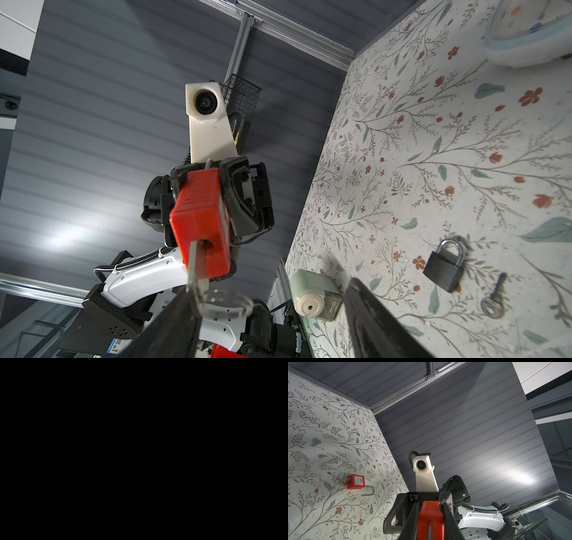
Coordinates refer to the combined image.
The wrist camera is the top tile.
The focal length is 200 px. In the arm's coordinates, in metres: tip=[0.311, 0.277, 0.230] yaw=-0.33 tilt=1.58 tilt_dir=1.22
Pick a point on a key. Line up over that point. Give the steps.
Key: at (193, 263)
Where the gripper would land: (273, 289)
Error right in the image ≈ 0.005 m (measured parallel to the ground, though from here the point appears left of the landing spot)
Error up in the image ≈ -0.003 m
Image right, in the arm's axes = (cos(yaw), sin(yaw)) = (cos(-0.33), sin(-0.33)) = (0.946, -0.324)
Image up, in the arm's axes = (-sin(yaw), cos(yaw)) = (0.324, 0.946)
Move = error right × image right + error up × image up = 0.005 × (0.946, -0.324) + (-0.003) × (0.324, 0.946) = (0.004, -0.004) m
Goal = tip + move = (0.311, 0.277) + (0.004, -0.004) = (0.315, 0.273) m
Length of the move = √(0.004² + (-0.004)²) = 0.006 m
Lined up before moving (within 0.02 m)? 0.006 < 0.02, so yes
